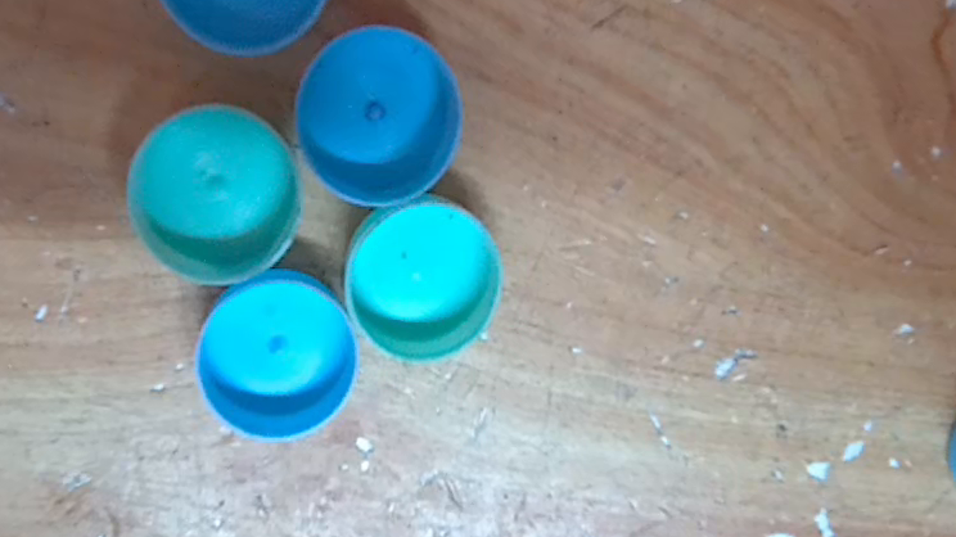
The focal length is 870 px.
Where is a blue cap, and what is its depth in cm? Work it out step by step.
Position in the image: (380, 96)
Edge pixels: (296, 116), (461, 116)
Apparent size = 461 - 296 = 165 px
Real size ~ 2.7 cm
Depth = focal length * real size / apparent size = 870 * 2.7 / 165 = 14.2 cm
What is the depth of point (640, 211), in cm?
15.8
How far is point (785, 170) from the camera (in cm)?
16.1
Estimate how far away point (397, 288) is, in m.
0.149
